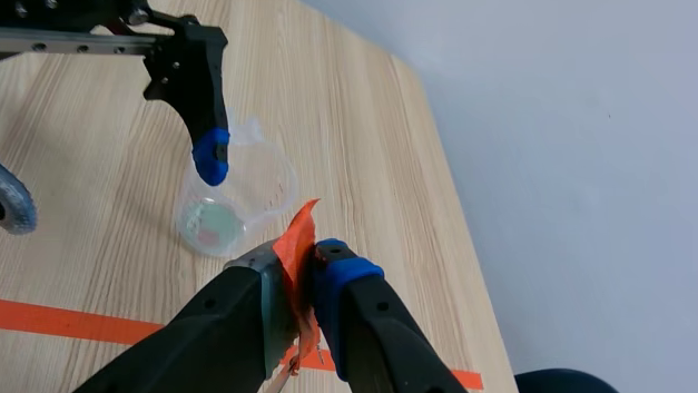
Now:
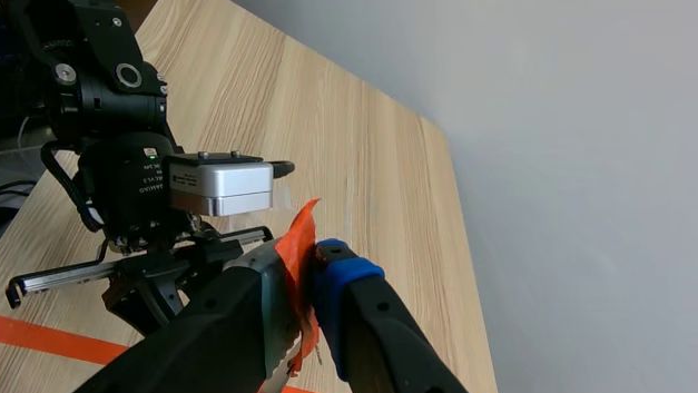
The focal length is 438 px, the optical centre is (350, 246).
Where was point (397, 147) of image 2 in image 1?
[370, 85]
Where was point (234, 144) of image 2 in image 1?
hidden
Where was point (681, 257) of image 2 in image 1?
[667, 183]
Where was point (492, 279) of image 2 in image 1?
[475, 224]
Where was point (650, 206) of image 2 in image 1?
[635, 131]
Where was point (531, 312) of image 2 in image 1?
[517, 254]
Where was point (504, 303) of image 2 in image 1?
[489, 248]
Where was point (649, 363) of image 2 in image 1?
[636, 294]
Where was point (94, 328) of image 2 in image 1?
[37, 295]
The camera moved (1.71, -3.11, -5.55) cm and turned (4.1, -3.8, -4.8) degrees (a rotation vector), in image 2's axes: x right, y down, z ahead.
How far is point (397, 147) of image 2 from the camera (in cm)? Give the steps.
Same point in image 1: (370, 85)
Lens distortion: small
Without the rotation = (370, 85) rotated by (-4.1, 3.8, 4.8) degrees = (410, 122)
Parallax in y = 122 − 147 = -25 px
Pixels from centre = 122 − 246 = -124 px
Depth = (focal length × move down − pixels from centre × move ahead) ÷ parallax = (438 × (-3.11) − (-124) × (-5.55)) ÷ (-25) = (-1362.18 − 688.2) ÷ (-25) = -2050.38 ÷ (-25) = 82.0 cm
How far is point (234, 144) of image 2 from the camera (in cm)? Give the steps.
Same point in image 1: hidden, so can't triangulate
Depth by eye ≈ 58.4 cm
